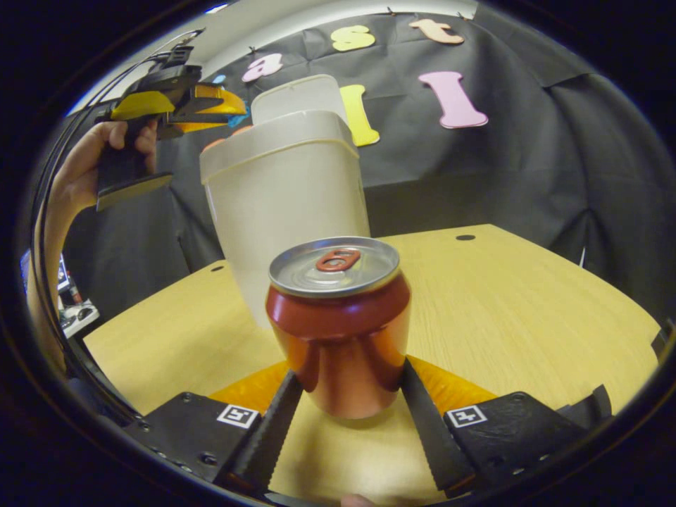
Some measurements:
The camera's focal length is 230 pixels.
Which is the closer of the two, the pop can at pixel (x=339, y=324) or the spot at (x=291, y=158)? The pop can at pixel (x=339, y=324).
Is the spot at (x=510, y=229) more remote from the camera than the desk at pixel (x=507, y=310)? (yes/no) Yes.
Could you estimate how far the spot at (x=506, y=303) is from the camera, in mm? About 217 mm.
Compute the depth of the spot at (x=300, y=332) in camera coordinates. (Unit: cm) About 7.8 cm.
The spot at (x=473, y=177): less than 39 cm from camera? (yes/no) No.
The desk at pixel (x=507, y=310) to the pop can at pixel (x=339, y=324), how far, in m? About 0.242 m.
